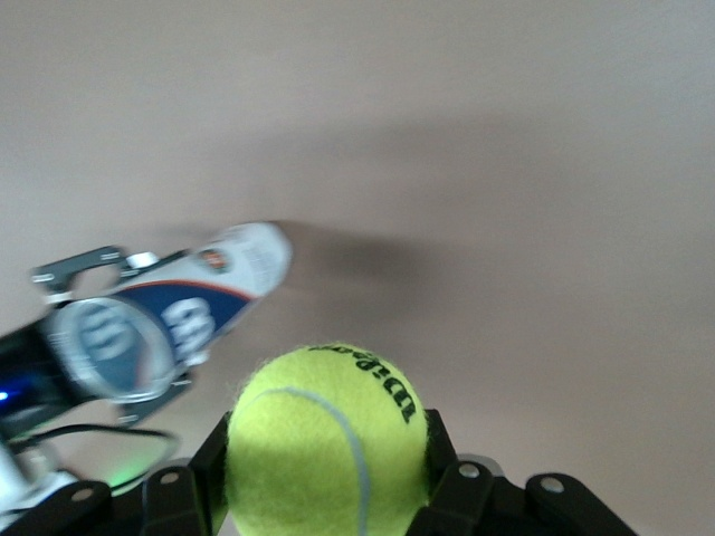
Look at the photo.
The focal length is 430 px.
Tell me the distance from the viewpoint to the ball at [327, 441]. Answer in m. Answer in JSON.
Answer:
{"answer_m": 0.12}
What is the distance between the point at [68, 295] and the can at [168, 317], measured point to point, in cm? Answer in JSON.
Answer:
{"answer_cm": 11}
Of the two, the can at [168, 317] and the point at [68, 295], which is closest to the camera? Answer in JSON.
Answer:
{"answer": "can at [168, 317]"}
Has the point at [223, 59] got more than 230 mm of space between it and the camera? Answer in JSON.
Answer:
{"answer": true}
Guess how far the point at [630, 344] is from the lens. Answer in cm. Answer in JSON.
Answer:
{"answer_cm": 35}
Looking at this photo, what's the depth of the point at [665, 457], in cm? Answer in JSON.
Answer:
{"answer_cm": 37}
